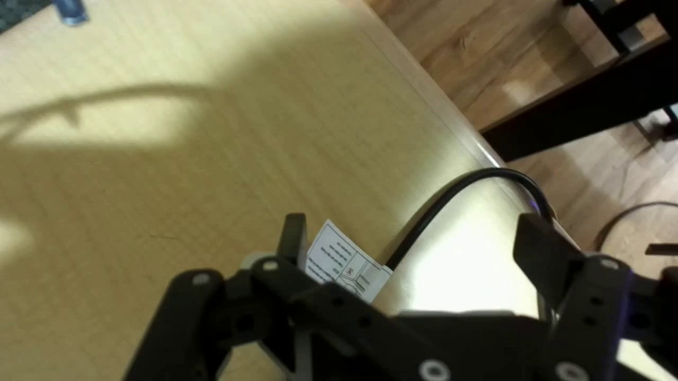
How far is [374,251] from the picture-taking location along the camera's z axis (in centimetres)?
28.3

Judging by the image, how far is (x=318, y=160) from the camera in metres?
0.28

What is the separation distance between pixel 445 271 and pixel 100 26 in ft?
0.98

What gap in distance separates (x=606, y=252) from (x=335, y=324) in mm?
1414

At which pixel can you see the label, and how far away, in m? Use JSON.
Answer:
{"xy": [344, 261], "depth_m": 0.276}

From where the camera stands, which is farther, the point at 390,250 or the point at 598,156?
the point at 598,156

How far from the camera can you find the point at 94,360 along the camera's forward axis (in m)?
0.24

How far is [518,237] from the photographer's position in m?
0.16

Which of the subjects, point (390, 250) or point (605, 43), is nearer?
point (390, 250)

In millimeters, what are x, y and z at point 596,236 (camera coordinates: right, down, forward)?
(798, 141, 1219)

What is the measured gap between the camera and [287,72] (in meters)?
0.29

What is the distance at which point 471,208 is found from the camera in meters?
0.30

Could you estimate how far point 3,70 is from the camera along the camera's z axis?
0.830 ft

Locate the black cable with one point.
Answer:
(431, 212)

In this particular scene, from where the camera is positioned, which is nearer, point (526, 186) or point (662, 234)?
point (526, 186)

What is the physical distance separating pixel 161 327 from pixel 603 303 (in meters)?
0.10

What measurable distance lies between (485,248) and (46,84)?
1.078ft

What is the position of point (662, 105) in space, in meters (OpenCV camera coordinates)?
(0.387, -0.104, 0.469)

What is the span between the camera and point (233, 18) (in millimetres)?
285
